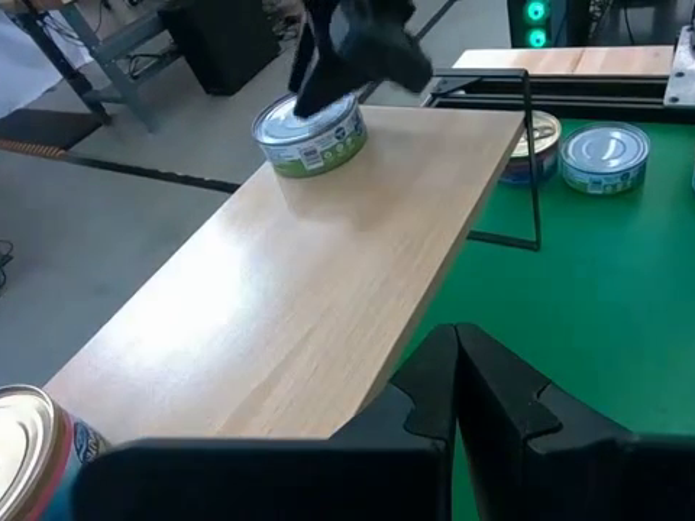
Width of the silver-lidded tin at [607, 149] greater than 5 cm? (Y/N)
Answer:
Y
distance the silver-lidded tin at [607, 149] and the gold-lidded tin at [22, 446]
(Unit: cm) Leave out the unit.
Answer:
49.0
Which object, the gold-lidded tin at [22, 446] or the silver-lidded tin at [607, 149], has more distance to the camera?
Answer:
silver-lidded tin
